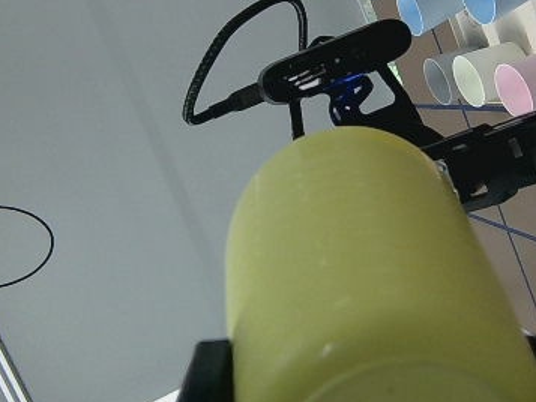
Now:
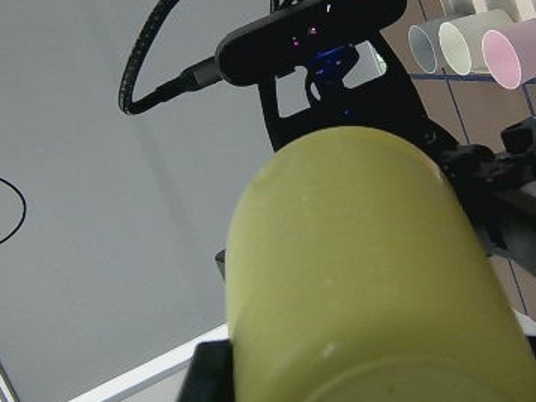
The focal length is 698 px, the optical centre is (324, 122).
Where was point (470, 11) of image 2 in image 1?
[484, 44]
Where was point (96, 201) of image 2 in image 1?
[121, 232]
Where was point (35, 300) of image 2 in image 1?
[61, 331]
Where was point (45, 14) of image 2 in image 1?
[71, 49]
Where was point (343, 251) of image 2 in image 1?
moved
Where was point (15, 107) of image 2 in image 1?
[42, 140]
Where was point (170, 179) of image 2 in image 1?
[193, 209]
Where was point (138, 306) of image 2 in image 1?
[163, 336]
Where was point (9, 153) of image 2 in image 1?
[36, 186]
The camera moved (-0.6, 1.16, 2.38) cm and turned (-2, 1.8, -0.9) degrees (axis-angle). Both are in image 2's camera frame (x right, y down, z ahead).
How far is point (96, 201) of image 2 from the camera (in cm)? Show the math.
Match in image 1: (121, 232)
Lens distortion: small
Corrected for the turn = (121, 232) rotated by (2, -1.8, 0.9) degrees = (97, 205)
Parallax in y = 205 - 201 = 4 px, too small to triangulate
Estimated depth ≈ 200.9 cm
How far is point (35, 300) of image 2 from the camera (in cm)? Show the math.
Match in image 1: (61, 331)
Lens distortion: small
Corrected for the turn = (61, 331) rotated by (2, -1.8, 0.9) degrees = (35, 303)
Parallax in y = 303 - 300 = 3 px, too small to triangulate
Estimated depth ≈ 199.8 cm
